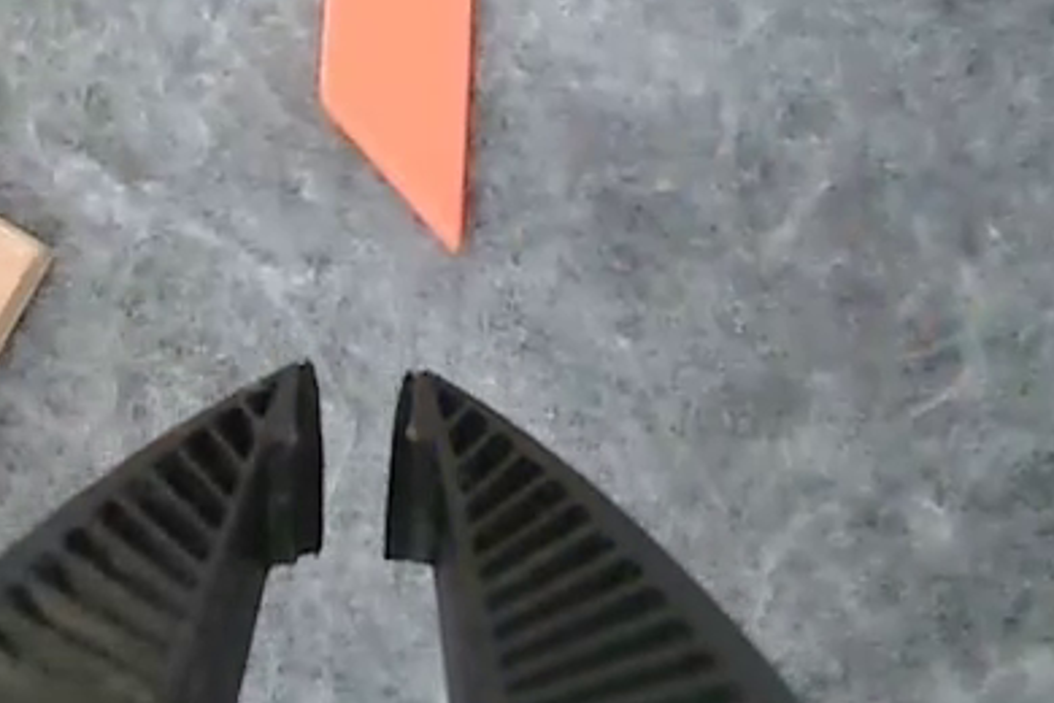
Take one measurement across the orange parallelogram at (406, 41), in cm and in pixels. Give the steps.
Actual span ≈ 2.6 cm
Opposite edges: (319, 38), (473, 45)
Apparent span = √((473 − 319)² + (45 − 38)²) = 154 px
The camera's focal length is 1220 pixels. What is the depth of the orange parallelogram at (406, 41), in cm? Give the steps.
Distance from the camera = focal length × actual span ÷ apparent span = 1220 × 2.6 ÷ 154 = 20.6 cm
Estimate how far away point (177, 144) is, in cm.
21.3
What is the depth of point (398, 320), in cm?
20.9
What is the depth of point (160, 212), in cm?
21.1
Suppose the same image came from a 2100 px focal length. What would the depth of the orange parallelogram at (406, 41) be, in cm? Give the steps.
Distance from the camera = focal length × actual span ÷ apparent span = 2100 × 2.6 ÷ 154 = 35.5 cm
